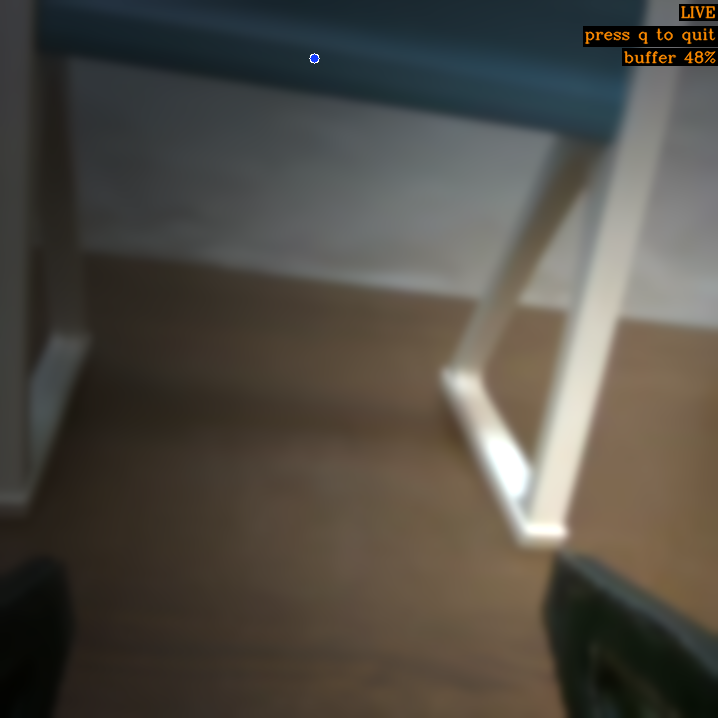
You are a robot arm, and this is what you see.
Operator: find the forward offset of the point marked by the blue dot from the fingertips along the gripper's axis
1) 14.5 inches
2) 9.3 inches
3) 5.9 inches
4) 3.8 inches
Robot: 2
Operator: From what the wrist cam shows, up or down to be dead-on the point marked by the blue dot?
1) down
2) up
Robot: 2
